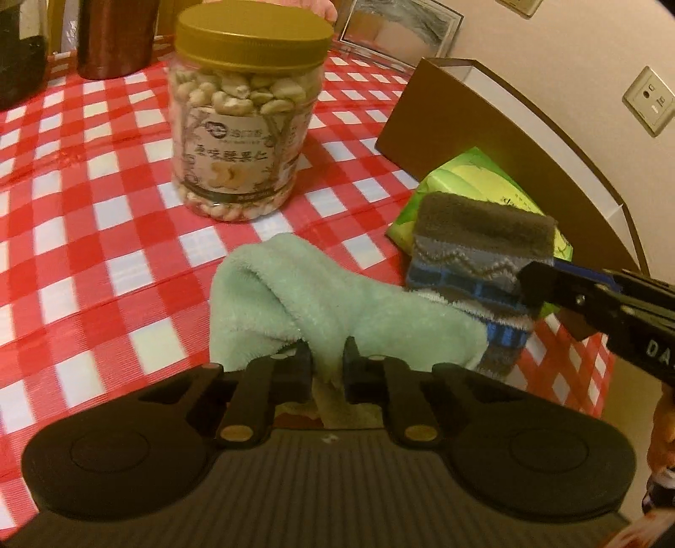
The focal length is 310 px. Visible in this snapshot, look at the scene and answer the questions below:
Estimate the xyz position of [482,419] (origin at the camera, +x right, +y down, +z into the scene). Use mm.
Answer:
(35, 35, 60)

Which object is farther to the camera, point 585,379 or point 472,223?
point 585,379

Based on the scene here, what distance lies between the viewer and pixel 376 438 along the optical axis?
5.9 cm

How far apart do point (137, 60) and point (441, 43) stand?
1.676 feet

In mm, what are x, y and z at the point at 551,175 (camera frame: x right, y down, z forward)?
(196, -81, 219)

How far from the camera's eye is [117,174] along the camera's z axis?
20.4 centimetres

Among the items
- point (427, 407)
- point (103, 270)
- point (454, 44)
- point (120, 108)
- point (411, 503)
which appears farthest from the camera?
point (454, 44)

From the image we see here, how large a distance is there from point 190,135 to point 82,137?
0.535 feet

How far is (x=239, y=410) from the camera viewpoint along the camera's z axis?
0.224 ft

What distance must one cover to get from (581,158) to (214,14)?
0.51 metres

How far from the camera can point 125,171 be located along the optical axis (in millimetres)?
208

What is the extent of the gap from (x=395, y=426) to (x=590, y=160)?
520 millimetres

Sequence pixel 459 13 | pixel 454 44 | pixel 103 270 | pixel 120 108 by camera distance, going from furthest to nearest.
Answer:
pixel 454 44 > pixel 459 13 > pixel 120 108 > pixel 103 270

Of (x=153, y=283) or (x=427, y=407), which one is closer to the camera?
(x=427, y=407)

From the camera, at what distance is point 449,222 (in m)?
0.17

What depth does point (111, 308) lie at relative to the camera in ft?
0.51

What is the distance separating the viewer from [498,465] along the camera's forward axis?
4.4 cm

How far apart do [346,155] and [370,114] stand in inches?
4.46

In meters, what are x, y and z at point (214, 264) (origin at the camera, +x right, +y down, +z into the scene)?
(-0.076, -0.001, 0.198)

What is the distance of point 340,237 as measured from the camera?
24.3cm

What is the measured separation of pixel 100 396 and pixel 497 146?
34.8 centimetres

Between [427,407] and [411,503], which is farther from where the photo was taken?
[427,407]

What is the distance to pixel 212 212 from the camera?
0.690 ft
